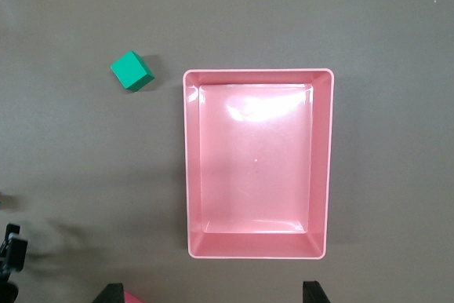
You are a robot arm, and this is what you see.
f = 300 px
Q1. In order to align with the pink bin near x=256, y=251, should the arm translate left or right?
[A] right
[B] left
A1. [A]

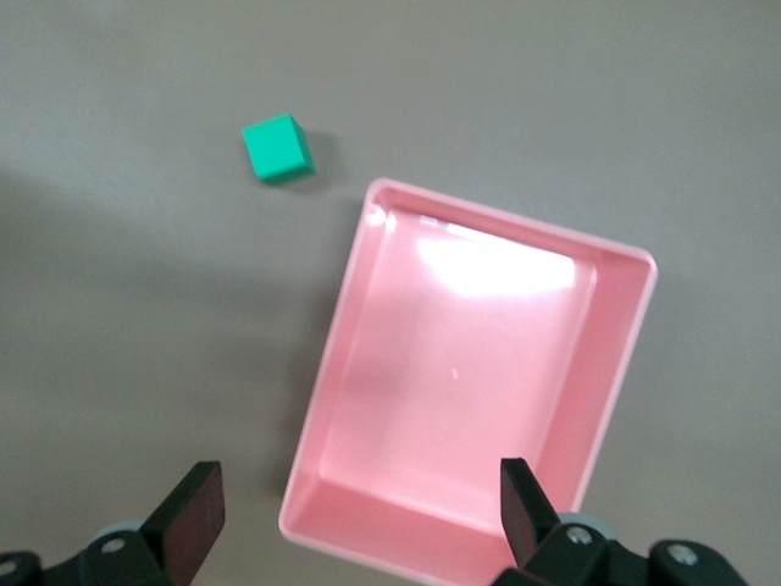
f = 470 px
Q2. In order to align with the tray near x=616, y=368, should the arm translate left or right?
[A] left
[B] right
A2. [B]

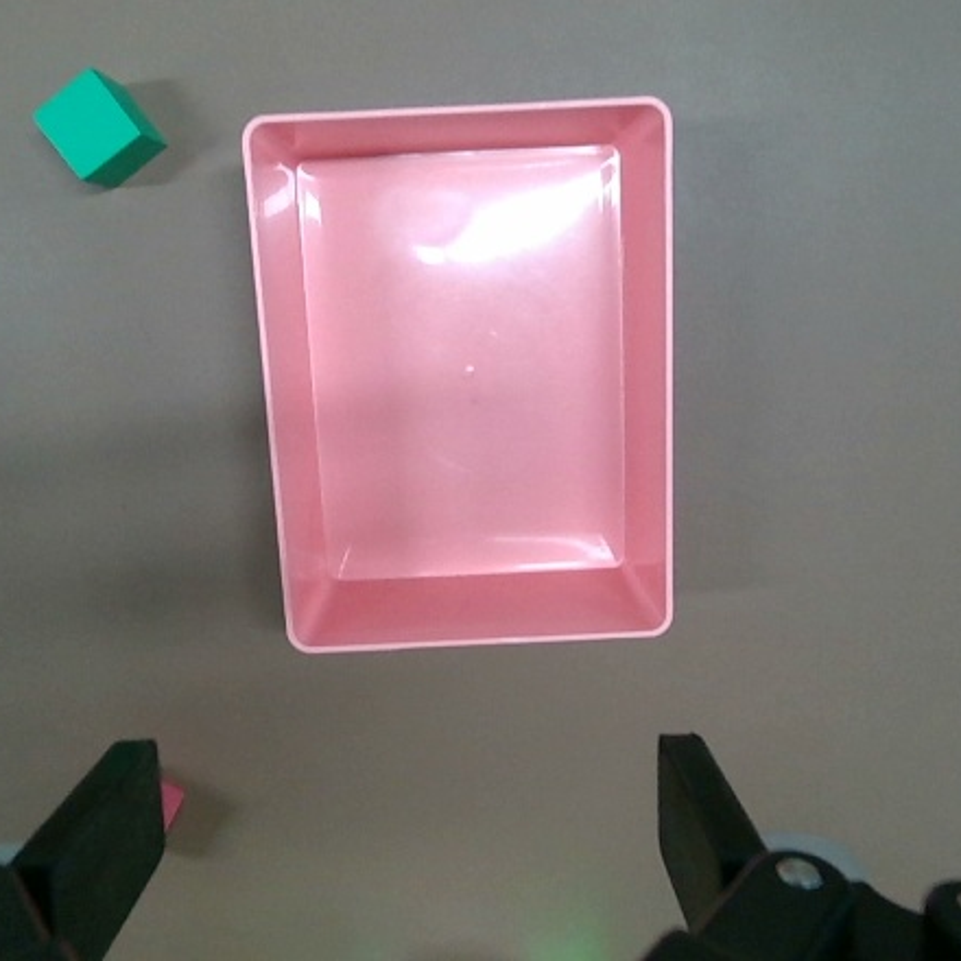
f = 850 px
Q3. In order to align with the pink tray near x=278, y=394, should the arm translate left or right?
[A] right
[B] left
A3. [B]

